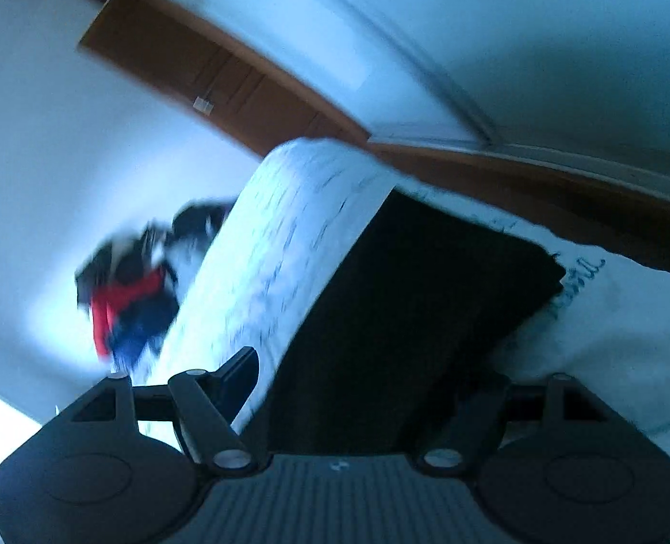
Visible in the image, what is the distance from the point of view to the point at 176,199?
2378mm

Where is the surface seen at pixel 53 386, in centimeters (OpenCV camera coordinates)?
(-258.3, 105.0, 239.8)

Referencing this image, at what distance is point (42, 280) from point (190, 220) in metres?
1.44

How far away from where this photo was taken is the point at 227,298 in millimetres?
472

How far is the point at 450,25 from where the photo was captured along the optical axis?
522 millimetres

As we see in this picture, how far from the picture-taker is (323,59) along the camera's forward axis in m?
1.02

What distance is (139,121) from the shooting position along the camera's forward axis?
2.10 metres

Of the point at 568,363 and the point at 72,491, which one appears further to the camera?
the point at 568,363

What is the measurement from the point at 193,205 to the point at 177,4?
5.007ft

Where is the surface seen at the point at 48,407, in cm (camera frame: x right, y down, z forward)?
(-250.0, 118.0, 219.4)

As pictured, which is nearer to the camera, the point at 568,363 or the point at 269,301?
the point at 568,363

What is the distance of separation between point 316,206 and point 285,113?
233.7 cm

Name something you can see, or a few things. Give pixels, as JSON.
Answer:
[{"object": "pants", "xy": [415, 313]}]

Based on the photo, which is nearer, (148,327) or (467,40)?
(467,40)

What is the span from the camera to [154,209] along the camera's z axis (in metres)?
2.35

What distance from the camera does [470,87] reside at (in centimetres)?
71.1

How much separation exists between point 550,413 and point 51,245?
3.08 meters

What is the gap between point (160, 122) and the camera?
7.083 ft
